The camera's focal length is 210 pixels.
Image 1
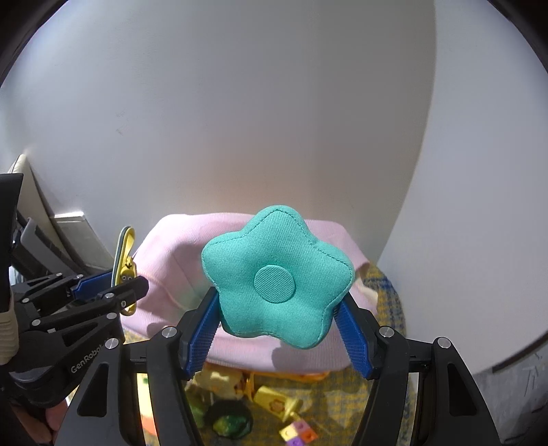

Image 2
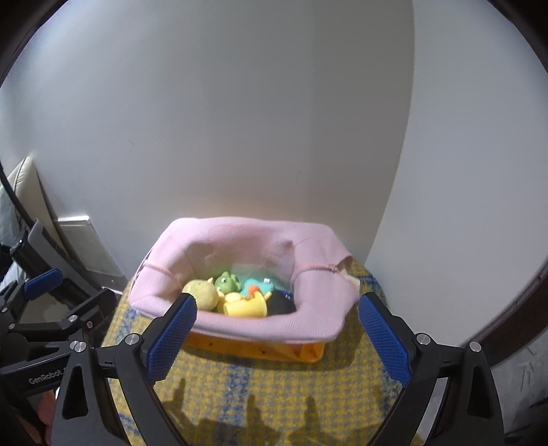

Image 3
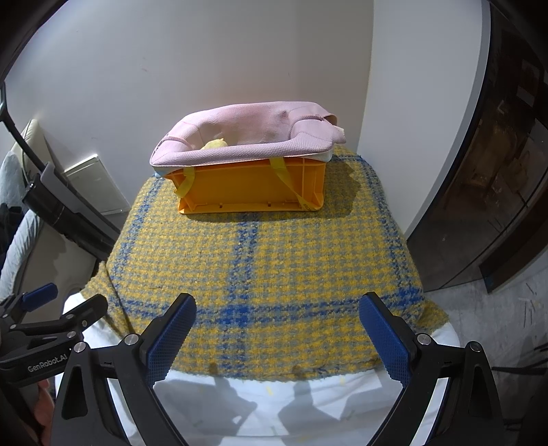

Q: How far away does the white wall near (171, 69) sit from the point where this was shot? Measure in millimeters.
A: 340 mm
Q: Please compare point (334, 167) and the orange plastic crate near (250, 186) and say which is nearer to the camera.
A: The orange plastic crate near (250, 186)
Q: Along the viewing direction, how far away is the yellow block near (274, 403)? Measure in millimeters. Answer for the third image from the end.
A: 217 mm
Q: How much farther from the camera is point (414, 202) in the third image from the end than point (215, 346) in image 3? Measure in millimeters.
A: 93 mm
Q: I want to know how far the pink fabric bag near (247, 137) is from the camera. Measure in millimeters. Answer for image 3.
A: 386 mm
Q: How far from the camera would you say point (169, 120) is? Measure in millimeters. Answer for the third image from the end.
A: 296 mm
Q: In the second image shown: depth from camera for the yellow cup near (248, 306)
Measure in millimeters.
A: 264 mm
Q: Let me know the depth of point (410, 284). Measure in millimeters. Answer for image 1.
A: 325 mm
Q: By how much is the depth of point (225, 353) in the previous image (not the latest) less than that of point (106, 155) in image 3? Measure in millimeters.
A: 166 mm
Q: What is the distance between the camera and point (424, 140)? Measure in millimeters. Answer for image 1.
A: 271 mm
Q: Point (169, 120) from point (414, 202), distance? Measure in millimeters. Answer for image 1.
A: 475 mm
